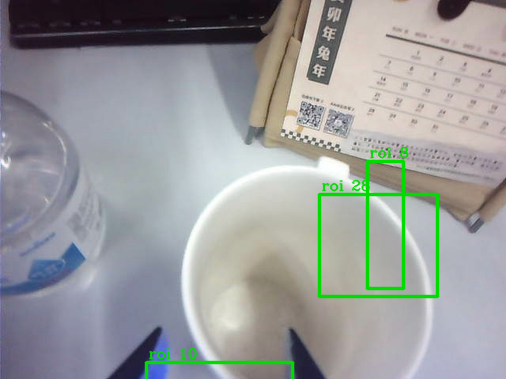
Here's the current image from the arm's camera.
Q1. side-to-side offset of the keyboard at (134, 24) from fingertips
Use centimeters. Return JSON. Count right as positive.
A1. {"right_cm": -10.2}

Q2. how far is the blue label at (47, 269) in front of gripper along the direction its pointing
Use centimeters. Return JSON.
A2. {"estimate_cm": 8.2}

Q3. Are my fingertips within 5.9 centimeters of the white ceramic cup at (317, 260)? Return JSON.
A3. {"estimate": false}

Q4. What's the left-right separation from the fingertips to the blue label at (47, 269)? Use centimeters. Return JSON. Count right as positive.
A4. {"right_cm": -10.4}

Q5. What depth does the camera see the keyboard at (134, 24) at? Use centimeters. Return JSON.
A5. {"estimate_cm": 31.5}

